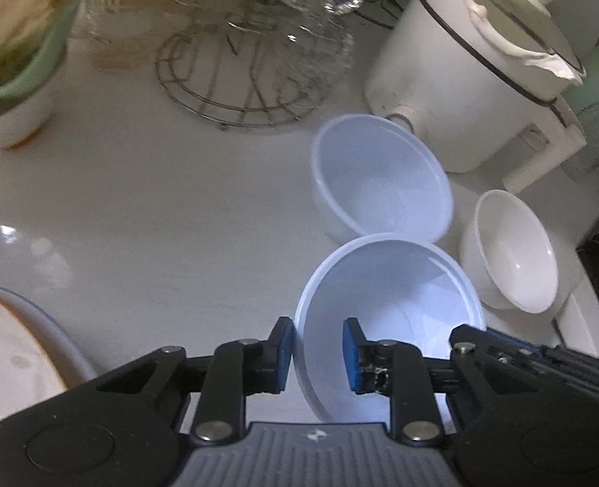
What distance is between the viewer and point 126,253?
21.4cm

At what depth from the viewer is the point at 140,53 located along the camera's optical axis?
0.28 meters

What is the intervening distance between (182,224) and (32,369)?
0.14 meters

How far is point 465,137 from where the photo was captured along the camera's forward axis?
0.29 metres

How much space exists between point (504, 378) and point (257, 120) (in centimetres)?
27.2

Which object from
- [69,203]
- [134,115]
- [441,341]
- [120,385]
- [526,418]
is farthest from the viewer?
[134,115]

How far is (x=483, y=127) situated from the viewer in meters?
0.27

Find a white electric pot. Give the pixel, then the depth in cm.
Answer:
(470, 81), 23.6 cm

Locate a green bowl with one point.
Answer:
(4,43)

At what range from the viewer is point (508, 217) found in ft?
1.00

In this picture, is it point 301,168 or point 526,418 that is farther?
point 301,168

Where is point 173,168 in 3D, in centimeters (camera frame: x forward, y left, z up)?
(25.0, 9.4, 5.6)

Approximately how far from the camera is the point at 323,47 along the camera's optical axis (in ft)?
0.77

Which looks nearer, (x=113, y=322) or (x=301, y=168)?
(x=113, y=322)

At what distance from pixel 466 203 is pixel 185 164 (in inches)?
10.72

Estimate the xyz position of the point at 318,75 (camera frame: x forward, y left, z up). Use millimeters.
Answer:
(251, -14, 129)

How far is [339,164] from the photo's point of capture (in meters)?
0.28

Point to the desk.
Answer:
[169, 212]

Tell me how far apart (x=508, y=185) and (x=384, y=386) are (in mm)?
328

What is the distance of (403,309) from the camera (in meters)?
0.20
